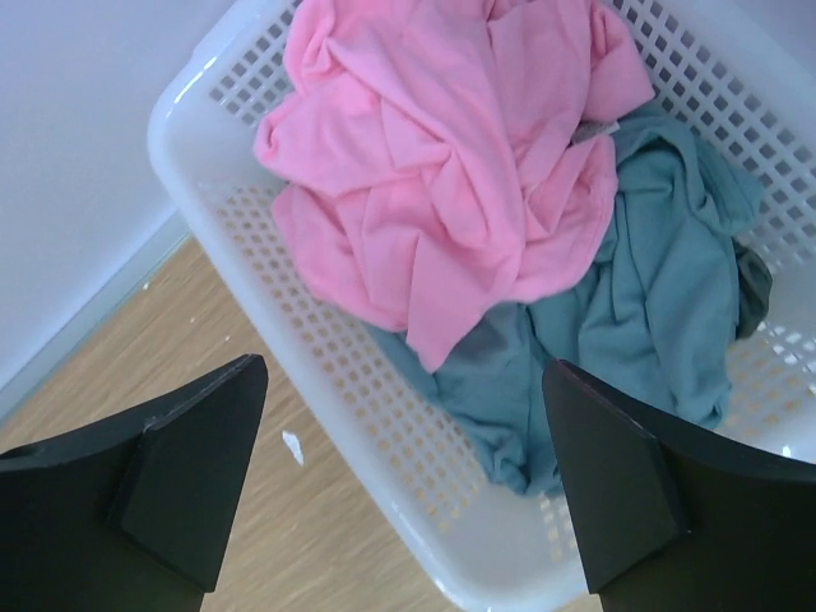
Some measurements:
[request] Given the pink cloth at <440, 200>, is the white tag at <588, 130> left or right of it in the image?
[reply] right
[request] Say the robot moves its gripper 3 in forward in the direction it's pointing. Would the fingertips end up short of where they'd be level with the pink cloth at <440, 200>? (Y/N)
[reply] Y
